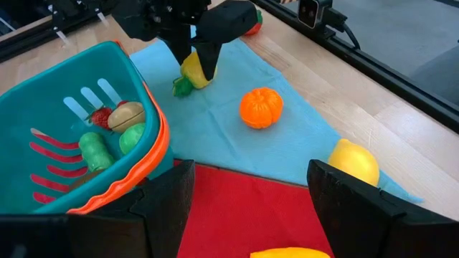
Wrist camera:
Operator: Considering only the produce located at (351, 158) and the strawberry located at (99, 115), is the produce located at (351, 158) in the background or the foreground?
Robot: the foreground
Operator: From the camera's view, to catch the produce located at (351, 158) before it topples sideways into the round green toy fruit located at (130, 138), put the support on its left or right side?
Robot: left
Operator: Suppose the wrist-camera picture is spun 180 degrees. Of the strawberry located at (99, 115) or the produce located at (351, 158), which ends up closer to the image's top?
Robot: the produce
Operator: Which side of the produce located at (351, 158) is the inner side, facing the round green toy fruit located at (130, 138), in the image, right or left?
Robot: left
Operator: With fake shallow focus locked on the nearest part of the scene, which of the produce located at (351, 158) or the strawberry located at (99, 115) would look crisper?
Robot: the produce
Operator: Someone facing the camera is told to glance toward the small teal plastic basket located at (48, 104). With 12 o'clock straight ahead, should they glance nearer 3 o'clock or 9 o'clock?
Robot: 3 o'clock
